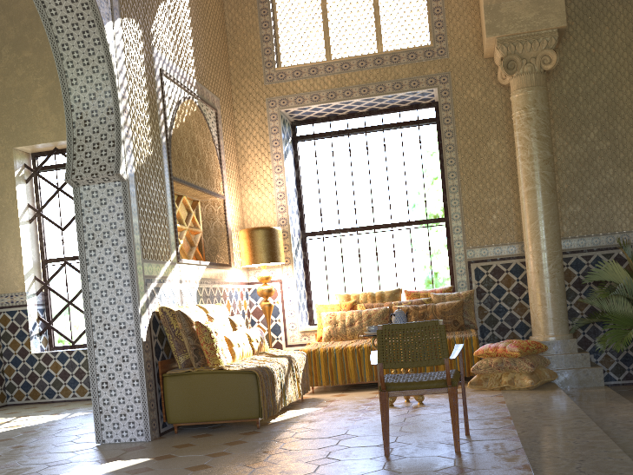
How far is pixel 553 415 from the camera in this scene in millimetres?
8294

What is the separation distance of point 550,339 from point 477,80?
462 cm

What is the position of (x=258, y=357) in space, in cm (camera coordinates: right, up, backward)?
(-81, -167, -1064)

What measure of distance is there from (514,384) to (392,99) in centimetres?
586

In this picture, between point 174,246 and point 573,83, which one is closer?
point 174,246

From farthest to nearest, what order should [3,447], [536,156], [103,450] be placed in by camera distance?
[536,156], [3,447], [103,450]

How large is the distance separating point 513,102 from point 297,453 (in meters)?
7.51

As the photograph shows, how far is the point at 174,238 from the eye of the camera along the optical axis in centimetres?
1051

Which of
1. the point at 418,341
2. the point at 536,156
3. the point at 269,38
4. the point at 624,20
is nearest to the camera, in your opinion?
the point at 418,341

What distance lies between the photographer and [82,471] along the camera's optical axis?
746 centimetres

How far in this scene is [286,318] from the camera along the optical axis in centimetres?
1379

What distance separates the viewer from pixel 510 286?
43.0ft

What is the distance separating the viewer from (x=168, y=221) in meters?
10.4

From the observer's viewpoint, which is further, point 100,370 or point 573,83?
point 573,83

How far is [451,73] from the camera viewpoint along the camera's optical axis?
533 inches

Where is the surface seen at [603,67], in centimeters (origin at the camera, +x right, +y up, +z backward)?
(475, 280, -1309)

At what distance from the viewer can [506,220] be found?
13.2m

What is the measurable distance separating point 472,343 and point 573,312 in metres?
2.18

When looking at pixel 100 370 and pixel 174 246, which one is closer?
pixel 100 370

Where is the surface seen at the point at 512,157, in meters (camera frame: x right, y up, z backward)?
(3.33, 1.34, -13.26)

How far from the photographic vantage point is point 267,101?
1412 cm

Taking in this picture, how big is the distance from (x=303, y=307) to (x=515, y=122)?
16.3ft

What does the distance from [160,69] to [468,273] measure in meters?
6.11
